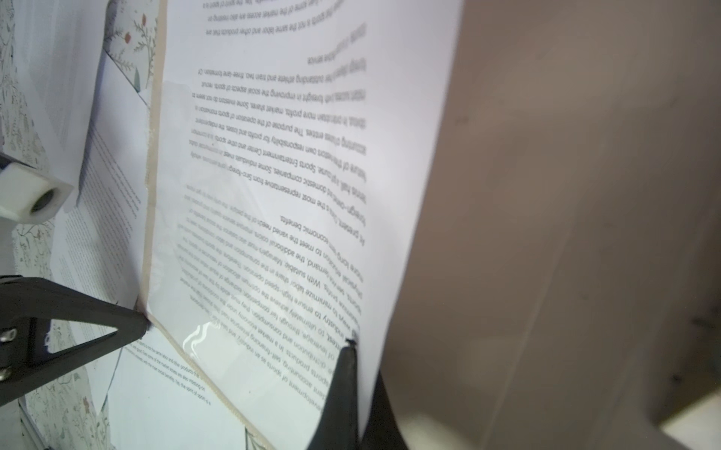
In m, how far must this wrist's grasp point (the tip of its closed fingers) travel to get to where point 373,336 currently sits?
0.011

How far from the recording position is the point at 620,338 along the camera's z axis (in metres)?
0.062

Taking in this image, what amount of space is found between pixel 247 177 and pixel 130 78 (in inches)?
6.05

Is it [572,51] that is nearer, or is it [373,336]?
[572,51]

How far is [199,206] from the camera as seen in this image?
0.146 meters

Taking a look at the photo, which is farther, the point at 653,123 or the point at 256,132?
the point at 256,132

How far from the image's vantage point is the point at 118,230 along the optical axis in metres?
0.209

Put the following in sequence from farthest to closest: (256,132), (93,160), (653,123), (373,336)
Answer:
(93,160) > (256,132) > (373,336) > (653,123)

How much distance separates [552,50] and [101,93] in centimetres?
31.4

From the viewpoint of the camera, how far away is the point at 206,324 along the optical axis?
0.499 ft

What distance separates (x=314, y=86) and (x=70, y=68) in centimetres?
32.3

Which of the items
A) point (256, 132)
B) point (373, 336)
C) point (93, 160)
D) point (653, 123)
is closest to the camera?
point (653, 123)

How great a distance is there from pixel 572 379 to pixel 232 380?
0.514ft

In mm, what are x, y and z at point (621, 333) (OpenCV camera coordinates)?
(64, 26, 62)

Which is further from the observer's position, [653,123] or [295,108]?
[295,108]

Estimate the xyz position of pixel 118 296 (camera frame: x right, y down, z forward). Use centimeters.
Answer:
(-20.6, 6.2, 21.7)

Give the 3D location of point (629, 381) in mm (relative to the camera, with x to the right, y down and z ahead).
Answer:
(66, 37, 61)

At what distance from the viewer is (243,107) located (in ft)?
0.397

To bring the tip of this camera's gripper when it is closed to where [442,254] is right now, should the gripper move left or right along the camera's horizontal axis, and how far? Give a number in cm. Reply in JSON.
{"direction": "right", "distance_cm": 2.8}

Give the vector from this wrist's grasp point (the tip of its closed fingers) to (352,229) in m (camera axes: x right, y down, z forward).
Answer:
(-0.001, -0.047, 0.002)

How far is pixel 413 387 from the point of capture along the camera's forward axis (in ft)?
0.294

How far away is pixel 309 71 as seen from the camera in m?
0.097

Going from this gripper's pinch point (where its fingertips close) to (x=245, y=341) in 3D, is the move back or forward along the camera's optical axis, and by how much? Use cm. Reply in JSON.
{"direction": "forward", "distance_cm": 4.1}

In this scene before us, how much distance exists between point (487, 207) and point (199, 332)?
17.5 cm

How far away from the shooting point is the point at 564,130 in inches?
2.53

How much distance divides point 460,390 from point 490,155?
7.0 cm

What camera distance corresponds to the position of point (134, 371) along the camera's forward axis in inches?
8.26
